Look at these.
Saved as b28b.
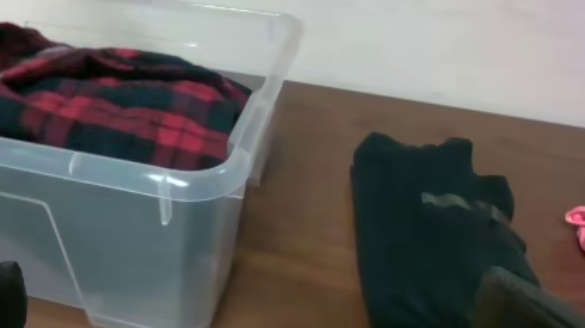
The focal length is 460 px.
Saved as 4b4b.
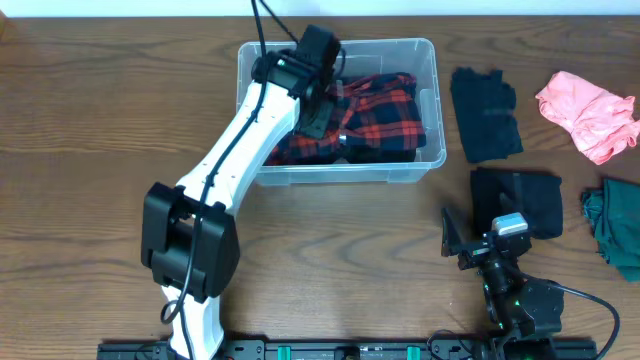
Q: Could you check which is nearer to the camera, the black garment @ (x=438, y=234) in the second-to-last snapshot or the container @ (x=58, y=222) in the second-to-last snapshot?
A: container
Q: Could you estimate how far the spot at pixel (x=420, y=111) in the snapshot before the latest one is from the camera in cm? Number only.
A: 58.6
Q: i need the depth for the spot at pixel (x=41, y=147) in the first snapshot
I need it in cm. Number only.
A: 19.5
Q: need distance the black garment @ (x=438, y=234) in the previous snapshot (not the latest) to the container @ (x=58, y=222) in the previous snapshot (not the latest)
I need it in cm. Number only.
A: 24.9
